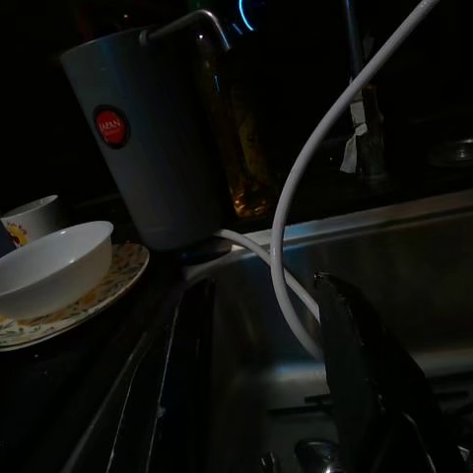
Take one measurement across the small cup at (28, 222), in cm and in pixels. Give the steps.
Real size ≈ 7.8 cm
Edge pixels: (8, 231), (60, 209)
Size in the image = √((60 - 8)² + (231 - 209)²) = 56 px
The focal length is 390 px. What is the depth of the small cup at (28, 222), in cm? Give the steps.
Depth = focal length × real size / size in the image = 390 × 7.8 / 56 = 54.3 cm
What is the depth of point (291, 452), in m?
0.442
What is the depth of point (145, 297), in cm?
43.1
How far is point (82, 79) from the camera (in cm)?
42.0
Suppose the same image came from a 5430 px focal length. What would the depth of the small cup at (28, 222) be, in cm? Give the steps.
Depth = focal length × real size / size in the image = 5430 × 7.8 / 56 = 756.3 cm
